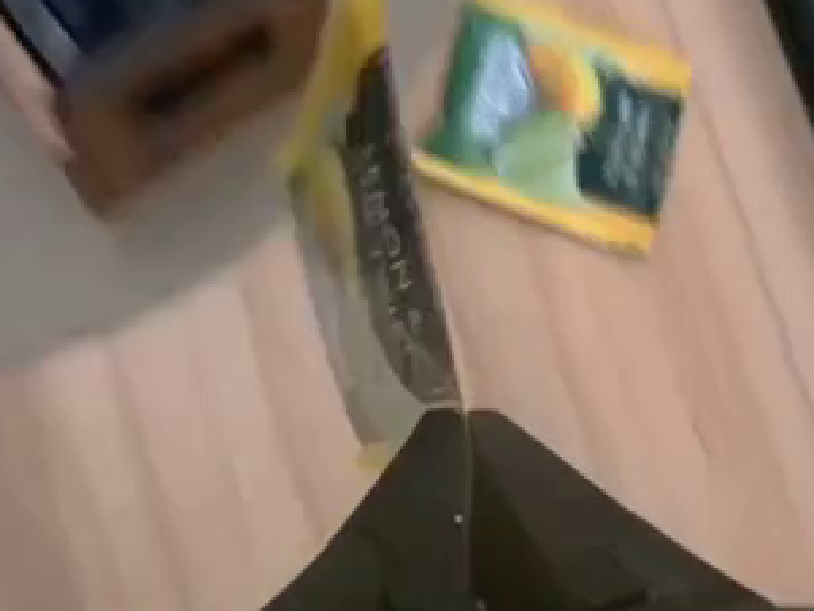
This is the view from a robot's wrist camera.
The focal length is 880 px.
Q: Looking at the green-yellow packet at <547, 144>, how wide is it in centimeters? Answer in JSON.
A: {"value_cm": 7.2}
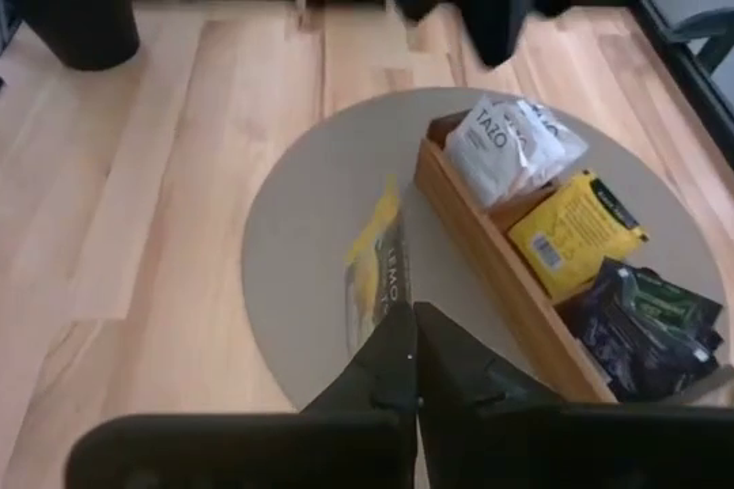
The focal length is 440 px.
Q: Looking at the white packet at <481, 144>, how wide is it in centimeters? Answer in JSON.
A: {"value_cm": 5.0}
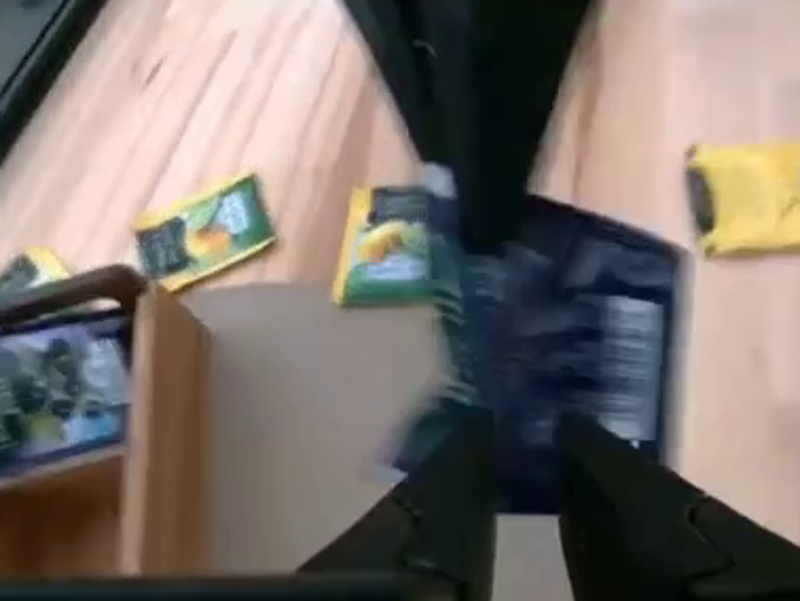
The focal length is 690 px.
Q: Looking at the yellow tea packet at <202, 235>, how wide is it in centimeters? Answer in JSON.
A: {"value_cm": 7.6}
